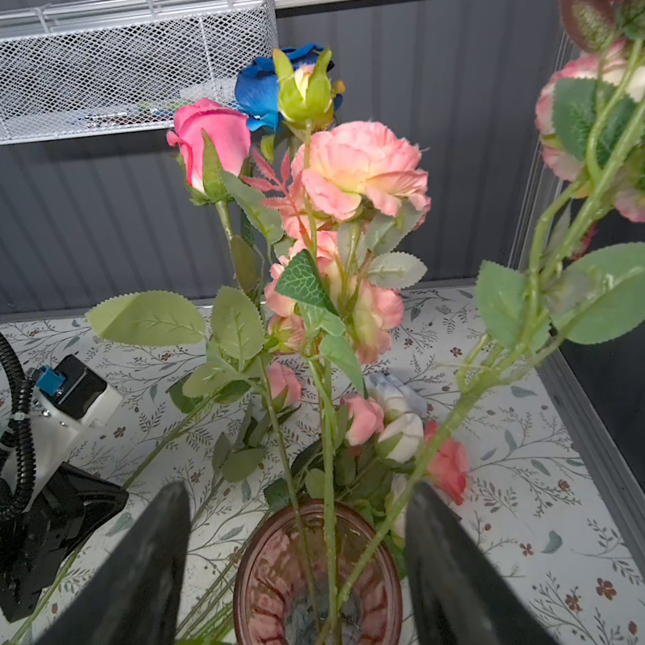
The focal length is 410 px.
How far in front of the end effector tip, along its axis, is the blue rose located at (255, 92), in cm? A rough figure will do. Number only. 21
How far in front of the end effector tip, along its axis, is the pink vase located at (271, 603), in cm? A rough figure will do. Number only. 8
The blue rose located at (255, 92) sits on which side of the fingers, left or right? left
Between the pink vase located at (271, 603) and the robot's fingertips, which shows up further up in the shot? the robot's fingertips
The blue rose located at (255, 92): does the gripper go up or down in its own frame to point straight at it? up
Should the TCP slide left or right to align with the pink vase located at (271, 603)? left
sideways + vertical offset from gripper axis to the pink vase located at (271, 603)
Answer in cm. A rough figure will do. left: 1, down: 21
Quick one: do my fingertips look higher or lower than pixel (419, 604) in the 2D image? higher
